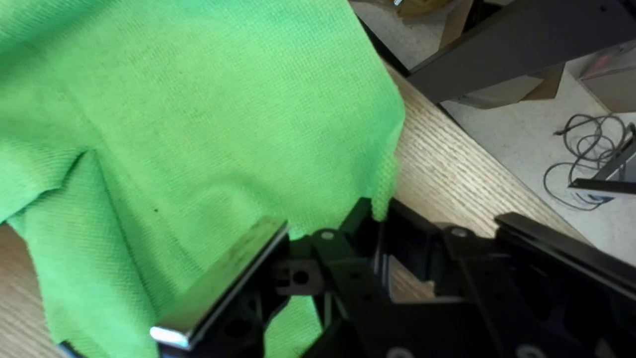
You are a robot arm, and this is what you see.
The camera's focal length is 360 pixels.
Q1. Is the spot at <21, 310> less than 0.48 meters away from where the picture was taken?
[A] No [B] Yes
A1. B

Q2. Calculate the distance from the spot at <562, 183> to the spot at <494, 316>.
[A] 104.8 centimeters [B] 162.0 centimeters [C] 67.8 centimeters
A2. A

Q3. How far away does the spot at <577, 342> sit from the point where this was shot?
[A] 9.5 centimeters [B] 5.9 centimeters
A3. A

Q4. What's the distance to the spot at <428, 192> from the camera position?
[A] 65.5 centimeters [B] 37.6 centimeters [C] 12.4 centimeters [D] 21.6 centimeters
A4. D

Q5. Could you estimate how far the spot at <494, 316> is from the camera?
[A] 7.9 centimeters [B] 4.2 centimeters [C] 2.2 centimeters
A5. A

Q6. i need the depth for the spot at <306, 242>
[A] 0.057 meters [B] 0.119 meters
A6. B

